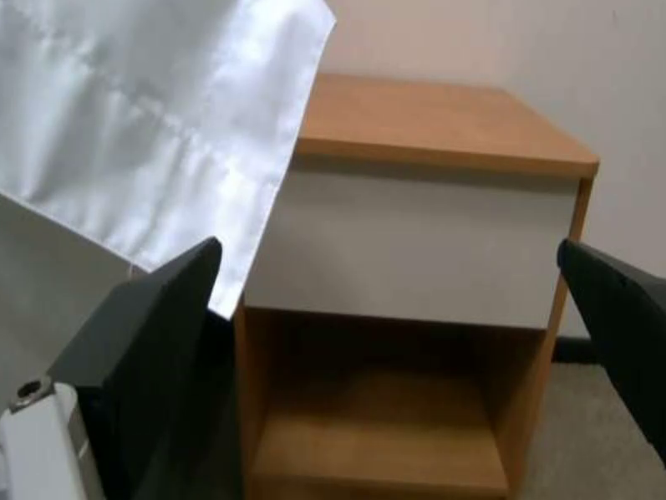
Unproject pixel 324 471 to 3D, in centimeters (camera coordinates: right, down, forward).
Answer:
(-1.1, 23.7, 58.7)

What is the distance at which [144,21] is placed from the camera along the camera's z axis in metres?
0.16

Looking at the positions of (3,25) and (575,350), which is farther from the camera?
(575,350)

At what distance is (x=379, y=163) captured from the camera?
16.15 inches

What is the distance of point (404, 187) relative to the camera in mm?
418

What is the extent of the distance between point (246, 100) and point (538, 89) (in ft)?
2.23

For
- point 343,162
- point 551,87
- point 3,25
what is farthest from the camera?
point 551,87

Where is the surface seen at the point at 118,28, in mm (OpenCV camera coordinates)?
(-80, -62, 154)

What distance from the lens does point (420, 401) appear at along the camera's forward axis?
68.2 cm

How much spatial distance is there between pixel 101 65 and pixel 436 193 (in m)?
0.33

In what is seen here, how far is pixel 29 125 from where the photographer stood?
5.84 inches

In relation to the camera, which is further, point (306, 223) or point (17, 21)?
point (306, 223)

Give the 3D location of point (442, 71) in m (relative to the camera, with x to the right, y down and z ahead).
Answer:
(0.191, -0.233, 0.696)

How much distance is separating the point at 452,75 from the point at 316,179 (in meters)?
0.40

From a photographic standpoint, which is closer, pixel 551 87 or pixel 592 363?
pixel 551 87

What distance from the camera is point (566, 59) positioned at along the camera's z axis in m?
0.68

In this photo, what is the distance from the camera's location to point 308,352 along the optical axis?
2.485ft

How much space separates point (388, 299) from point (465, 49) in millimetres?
407

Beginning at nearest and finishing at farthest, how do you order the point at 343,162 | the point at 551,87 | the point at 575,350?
the point at 343,162, the point at 551,87, the point at 575,350

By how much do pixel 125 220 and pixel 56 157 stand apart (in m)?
0.03

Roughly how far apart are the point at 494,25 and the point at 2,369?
0.72m

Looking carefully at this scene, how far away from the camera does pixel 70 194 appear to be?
157mm

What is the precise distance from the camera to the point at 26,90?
147 mm
